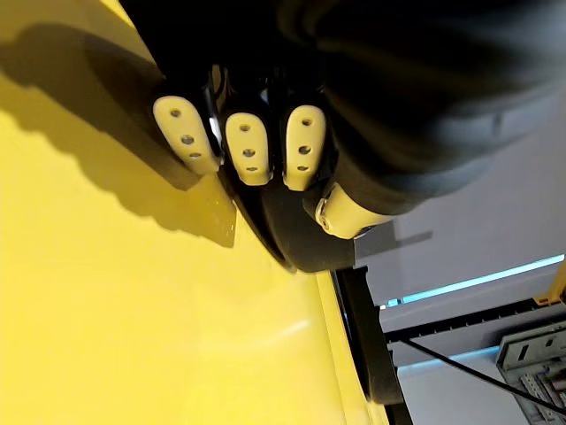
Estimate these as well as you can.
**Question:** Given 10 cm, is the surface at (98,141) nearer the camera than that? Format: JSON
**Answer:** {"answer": true}

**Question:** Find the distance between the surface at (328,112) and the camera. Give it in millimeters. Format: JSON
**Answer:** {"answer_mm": 77}

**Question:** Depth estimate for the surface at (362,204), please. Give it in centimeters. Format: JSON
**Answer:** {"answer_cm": 8.5}

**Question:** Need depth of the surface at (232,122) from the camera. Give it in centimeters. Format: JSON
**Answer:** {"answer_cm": 8.9}

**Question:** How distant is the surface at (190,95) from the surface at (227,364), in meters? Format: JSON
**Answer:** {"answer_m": 0.084}

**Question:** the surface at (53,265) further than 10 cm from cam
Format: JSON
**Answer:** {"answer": false}

